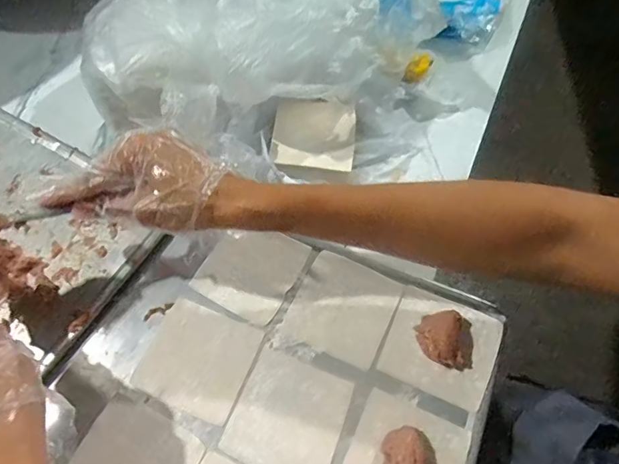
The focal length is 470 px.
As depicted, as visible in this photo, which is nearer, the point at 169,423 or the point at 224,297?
the point at 169,423

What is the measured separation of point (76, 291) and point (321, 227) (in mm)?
217

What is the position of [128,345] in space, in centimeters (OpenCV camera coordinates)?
(-14.3, 8.9, 37.0)

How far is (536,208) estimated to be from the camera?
29.4 cm

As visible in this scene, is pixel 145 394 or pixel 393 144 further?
pixel 393 144

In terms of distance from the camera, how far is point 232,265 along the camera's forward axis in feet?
1.328

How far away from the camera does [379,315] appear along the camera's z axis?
0.384m

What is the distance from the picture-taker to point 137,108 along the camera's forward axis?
1.290ft

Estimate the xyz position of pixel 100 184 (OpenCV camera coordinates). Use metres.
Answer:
(-0.140, -0.032, 0.314)

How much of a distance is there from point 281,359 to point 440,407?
0.410 feet

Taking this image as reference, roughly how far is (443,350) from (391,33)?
30.8 cm

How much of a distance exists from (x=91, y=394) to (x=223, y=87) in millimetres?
263

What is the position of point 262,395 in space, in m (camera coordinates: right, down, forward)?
(-0.035, 0.123, 0.354)

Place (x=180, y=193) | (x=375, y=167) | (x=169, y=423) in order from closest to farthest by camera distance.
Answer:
(x=180, y=193) → (x=169, y=423) → (x=375, y=167)

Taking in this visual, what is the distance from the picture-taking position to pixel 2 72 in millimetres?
518

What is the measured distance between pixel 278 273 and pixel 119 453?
0.177 meters

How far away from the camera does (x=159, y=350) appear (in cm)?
36.9

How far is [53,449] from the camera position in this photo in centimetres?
28.4

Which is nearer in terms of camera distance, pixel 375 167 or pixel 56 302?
pixel 56 302

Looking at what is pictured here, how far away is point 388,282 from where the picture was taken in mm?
400

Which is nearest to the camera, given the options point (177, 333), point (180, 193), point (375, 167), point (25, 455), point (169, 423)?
point (25, 455)

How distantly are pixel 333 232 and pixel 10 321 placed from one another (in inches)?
10.65

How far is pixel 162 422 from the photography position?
1.123 feet
